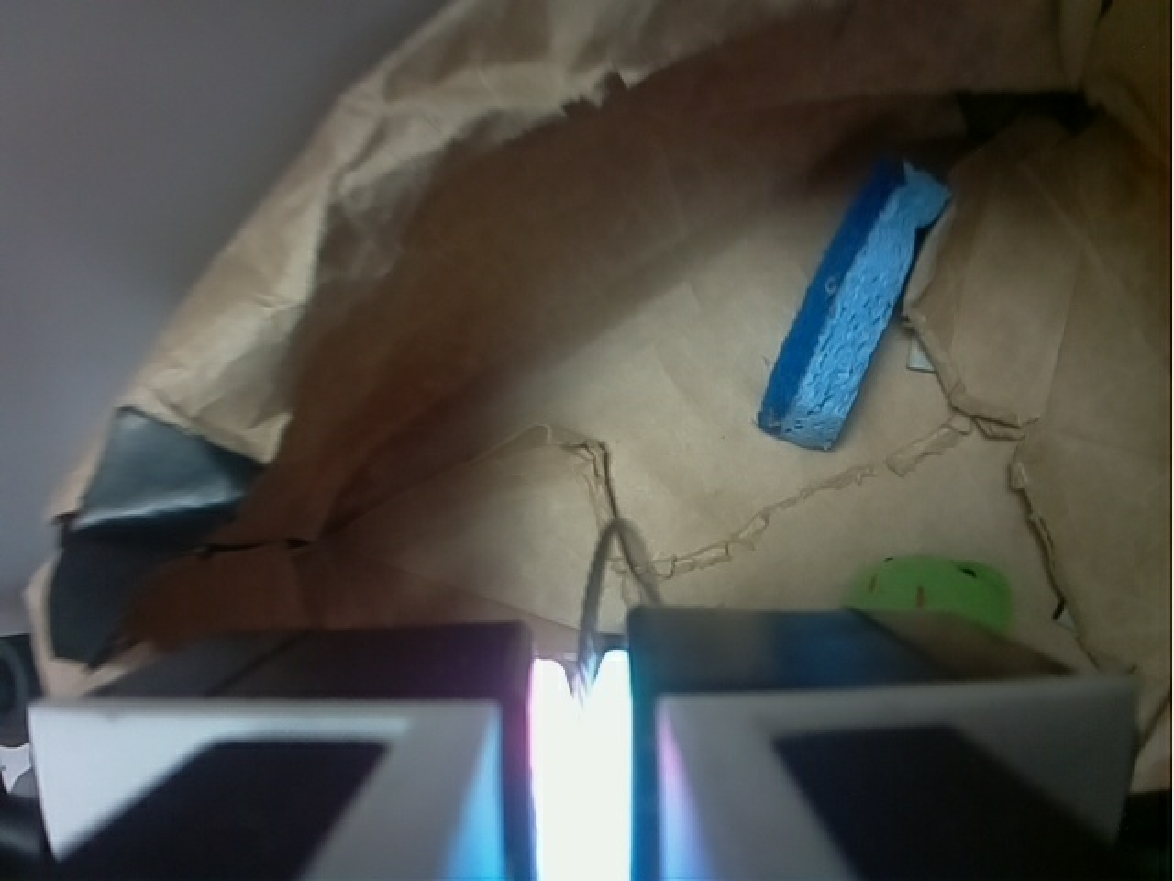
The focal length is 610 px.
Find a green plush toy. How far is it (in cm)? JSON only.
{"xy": [930, 591], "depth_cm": 15.9}
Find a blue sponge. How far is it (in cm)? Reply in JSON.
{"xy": [853, 303], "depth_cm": 14.6}
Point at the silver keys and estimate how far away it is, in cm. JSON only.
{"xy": [591, 602], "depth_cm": 17.8}
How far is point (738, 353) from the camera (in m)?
0.177
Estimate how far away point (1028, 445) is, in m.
0.155
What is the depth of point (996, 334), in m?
0.159
